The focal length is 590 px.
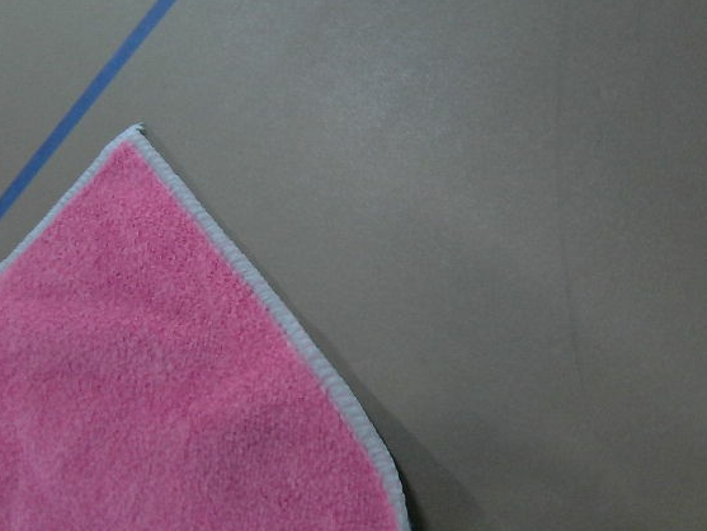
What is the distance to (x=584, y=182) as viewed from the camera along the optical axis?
184mm

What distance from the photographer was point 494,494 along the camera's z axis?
0.553 feet

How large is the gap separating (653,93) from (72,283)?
22.8 cm

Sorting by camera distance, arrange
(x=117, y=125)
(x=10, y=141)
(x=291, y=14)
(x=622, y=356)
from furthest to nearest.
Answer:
(x=10, y=141), (x=117, y=125), (x=291, y=14), (x=622, y=356)

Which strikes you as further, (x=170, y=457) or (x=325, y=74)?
(x=325, y=74)

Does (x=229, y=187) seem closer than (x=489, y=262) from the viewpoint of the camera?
No

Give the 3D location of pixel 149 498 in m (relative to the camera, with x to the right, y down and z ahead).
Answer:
(-0.071, 0.081, 0.201)

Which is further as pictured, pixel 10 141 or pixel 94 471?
pixel 10 141

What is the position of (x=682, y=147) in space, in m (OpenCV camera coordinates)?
(0.098, -0.035, 0.176)

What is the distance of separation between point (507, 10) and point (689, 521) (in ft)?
0.560

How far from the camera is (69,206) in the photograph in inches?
10.22

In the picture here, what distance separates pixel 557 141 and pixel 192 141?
0.146 metres

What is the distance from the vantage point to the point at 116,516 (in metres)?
0.205

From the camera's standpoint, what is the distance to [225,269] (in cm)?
22.0

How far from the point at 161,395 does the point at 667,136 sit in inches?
7.45

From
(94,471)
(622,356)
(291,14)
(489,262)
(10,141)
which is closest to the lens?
(622,356)

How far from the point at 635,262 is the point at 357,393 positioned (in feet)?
0.308

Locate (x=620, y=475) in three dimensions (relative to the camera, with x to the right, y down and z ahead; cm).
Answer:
(7.3, 5.7, 15.9)

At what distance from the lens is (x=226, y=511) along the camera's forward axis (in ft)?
0.625

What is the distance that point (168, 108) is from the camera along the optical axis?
0.847 ft

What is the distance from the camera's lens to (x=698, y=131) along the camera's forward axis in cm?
17.5

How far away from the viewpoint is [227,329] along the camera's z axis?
0.211m

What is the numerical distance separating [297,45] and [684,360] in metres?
0.181
